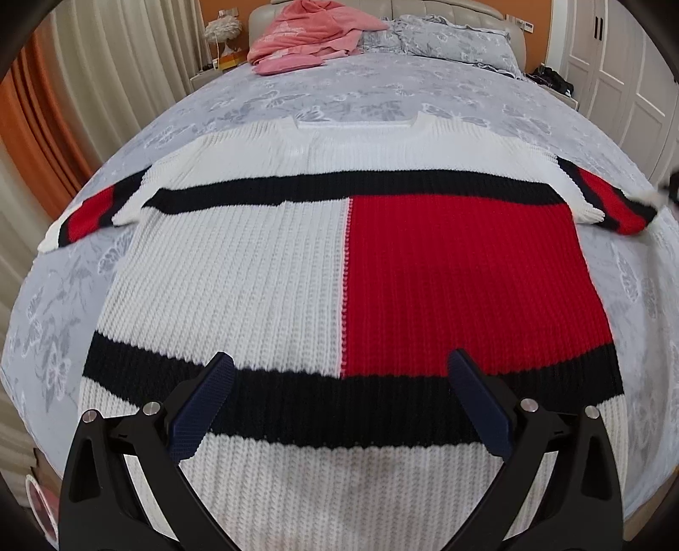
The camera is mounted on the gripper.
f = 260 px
- Please report the distance between the lens and the bed seen at (339, 93).
- 454 millimeters
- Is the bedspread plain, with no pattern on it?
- No, it has a floral pattern.
- dist pixel (239, 158) to the knitted sweater seen at (296, 263)?
- 207 millimeters
- Give me the range from the camera to the knitted sweater seen at (296, 263).
- 196 millimeters
- How distant is pixel (459, 246) from the bed seen at (339, 93)?
- 459 millimeters
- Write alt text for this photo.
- A color-block knit sweater lies spread out on a floral bedspread in a bedroom, with two gripper jaws in the foreground.
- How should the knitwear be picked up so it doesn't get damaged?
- Grip a fold of the fabric gently and lift slowly, so the knit doesn't snag or stretch.
